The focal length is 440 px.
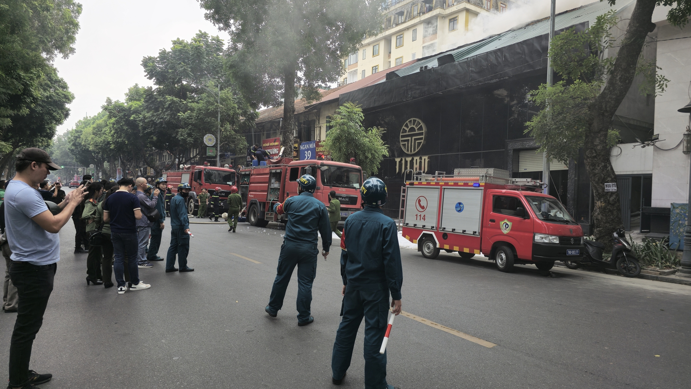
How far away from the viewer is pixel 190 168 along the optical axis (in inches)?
977

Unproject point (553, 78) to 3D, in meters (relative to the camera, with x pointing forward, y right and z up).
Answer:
(17.47, 8.33, 4.65)

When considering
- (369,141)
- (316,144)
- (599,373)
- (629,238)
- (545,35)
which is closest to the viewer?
(599,373)

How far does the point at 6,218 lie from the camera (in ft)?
10.8

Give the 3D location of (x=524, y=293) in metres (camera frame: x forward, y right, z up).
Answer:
(7.41, 3.04, -1.67)

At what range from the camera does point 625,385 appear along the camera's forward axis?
3.70m

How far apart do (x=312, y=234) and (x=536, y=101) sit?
33.6 feet

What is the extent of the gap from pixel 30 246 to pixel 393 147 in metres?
23.0

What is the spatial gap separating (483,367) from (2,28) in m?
18.3

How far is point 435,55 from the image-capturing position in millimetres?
30609

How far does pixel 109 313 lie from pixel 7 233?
99.3 inches

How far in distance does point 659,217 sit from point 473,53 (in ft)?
43.3

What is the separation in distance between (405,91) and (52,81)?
28.7m

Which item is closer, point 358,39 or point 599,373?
point 599,373

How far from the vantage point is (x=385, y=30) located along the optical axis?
49344 millimetres

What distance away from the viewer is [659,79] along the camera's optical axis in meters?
12.5

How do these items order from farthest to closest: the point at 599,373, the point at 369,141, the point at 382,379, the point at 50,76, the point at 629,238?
the point at 50,76, the point at 369,141, the point at 629,238, the point at 599,373, the point at 382,379

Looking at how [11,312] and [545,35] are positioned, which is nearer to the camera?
[11,312]

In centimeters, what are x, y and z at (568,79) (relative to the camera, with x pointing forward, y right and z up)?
(1694, 865, 446)

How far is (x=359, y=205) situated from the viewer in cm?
1739

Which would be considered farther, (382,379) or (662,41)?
(662,41)

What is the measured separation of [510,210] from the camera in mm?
9891

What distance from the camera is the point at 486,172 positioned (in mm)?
10695
